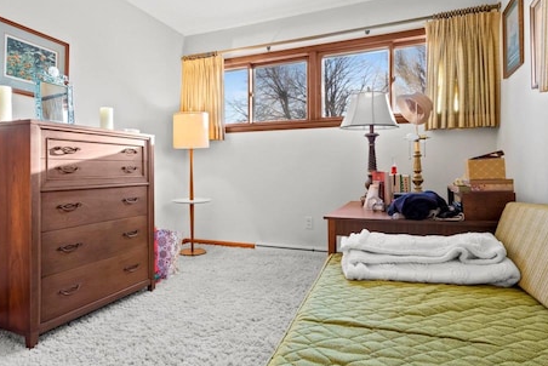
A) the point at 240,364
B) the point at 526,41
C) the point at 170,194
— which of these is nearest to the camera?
the point at 240,364

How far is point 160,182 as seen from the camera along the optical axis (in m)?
3.69

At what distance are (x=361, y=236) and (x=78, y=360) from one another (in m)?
1.35

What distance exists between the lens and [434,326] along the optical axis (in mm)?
1090

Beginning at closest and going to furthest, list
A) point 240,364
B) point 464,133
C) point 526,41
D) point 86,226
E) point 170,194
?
point 240,364, point 86,226, point 526,41, point 464,133, point 170,194

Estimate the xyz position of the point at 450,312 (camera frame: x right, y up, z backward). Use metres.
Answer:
(0.53, -0.39, -1.21)

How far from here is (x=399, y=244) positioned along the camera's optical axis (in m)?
1.59

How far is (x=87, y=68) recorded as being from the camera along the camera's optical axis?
2781 millimetres

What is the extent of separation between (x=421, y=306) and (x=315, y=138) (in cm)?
255

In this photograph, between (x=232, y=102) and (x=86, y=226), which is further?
(x=232, y=102)

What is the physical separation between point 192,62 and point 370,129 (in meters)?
2.17

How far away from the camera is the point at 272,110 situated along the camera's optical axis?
390 cm

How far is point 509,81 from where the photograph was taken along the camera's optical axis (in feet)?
9.13

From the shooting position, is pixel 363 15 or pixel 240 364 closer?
pixel 240 364

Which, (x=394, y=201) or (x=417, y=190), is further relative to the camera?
(x=417, y=190)

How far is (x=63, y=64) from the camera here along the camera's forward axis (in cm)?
255

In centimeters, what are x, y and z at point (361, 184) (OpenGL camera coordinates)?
(79, -1, -350)

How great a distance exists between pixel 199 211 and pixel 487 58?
298cm

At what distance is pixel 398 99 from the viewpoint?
2.98m

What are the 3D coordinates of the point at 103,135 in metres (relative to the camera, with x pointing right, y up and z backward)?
(-1.01, 0.28, -2.08)

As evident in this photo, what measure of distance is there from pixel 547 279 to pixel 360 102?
5.11ft

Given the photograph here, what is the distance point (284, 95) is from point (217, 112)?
2.35 feet

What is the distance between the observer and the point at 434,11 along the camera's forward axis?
3.27 m
